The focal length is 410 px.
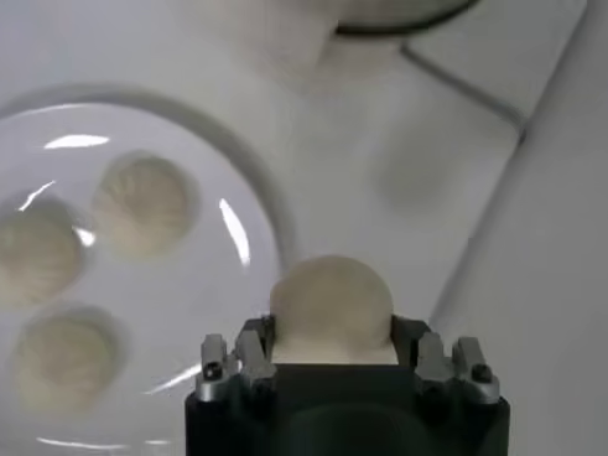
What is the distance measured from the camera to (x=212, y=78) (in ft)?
1.270

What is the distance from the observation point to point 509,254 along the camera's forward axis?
0.476 m

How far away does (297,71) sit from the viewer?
1.330ft

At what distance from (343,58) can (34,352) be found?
39.6cm

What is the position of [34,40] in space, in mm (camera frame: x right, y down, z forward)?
(-231, -161, 351)

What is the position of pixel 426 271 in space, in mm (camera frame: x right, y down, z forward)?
(140, 50, 459)

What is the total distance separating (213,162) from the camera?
0.370 m

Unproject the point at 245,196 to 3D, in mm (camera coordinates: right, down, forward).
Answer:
(-54, -29, 380)

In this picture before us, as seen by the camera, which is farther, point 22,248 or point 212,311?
point 212,311

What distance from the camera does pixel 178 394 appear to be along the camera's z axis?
15.81 inches

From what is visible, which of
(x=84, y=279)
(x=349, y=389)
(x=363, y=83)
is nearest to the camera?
(x=349, y=389)

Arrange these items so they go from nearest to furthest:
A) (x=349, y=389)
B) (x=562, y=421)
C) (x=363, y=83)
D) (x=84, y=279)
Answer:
(x=349, y=389) < (x=84, y=279) < (x=363, y=83) < (x=562, y=421)

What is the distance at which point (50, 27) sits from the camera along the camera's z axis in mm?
353

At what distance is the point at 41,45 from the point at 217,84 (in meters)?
0.149

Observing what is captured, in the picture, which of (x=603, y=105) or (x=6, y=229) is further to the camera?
(x=603, y=105)

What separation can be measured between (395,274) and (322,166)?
0.476 feet

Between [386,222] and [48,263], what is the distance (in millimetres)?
321

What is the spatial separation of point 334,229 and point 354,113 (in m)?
0.123

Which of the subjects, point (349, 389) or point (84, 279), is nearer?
point (349, 389)

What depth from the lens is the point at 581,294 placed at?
1.674ft

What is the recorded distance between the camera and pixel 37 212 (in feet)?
1.167

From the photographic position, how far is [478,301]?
47.2cm

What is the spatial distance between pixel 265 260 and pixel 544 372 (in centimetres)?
39.5
